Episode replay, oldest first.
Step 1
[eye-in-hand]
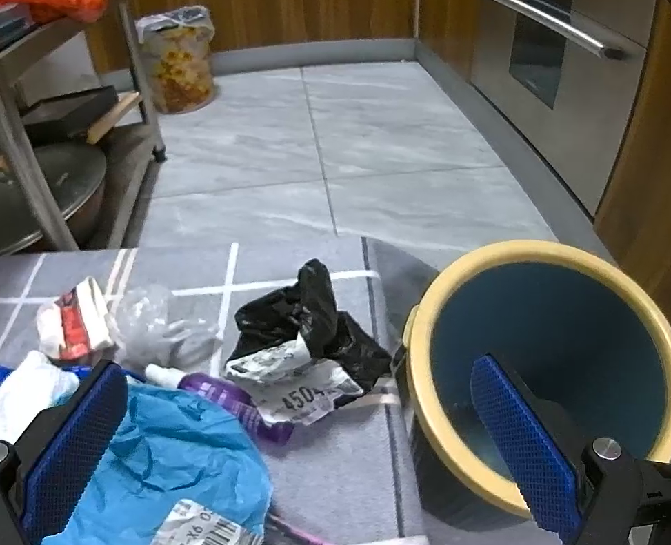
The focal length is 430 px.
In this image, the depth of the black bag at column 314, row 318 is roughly 10 in.
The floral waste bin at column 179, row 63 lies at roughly 43 in from the camera.
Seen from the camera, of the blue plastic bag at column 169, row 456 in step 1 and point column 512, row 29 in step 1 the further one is point column 512, row 29 in step 1.
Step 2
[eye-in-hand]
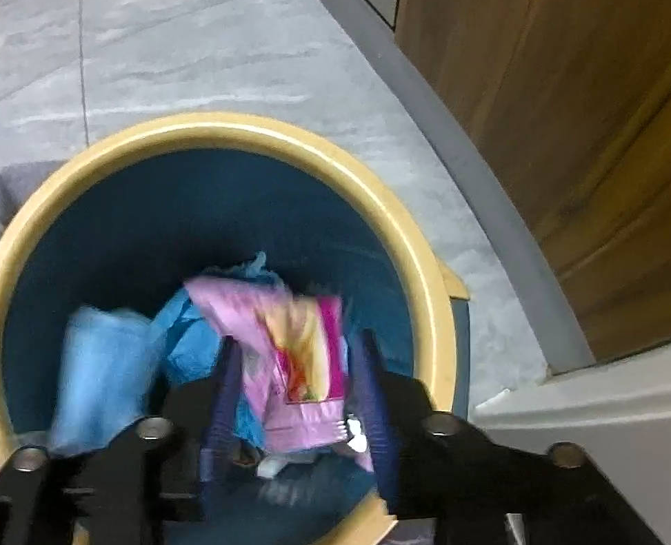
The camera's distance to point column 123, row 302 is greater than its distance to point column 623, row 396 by 4 in.
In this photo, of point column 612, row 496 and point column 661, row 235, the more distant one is point column 661, row 235.
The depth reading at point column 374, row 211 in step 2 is 8 in.
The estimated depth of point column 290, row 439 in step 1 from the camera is 12 in.
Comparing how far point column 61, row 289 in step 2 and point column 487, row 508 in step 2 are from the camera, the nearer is point column 487, row 508 in step 2.
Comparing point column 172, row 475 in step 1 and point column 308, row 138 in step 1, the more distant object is point column 308, row 138 in step 1.
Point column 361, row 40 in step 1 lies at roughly 54 in from the camera.
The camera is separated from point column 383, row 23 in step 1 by 53 in.
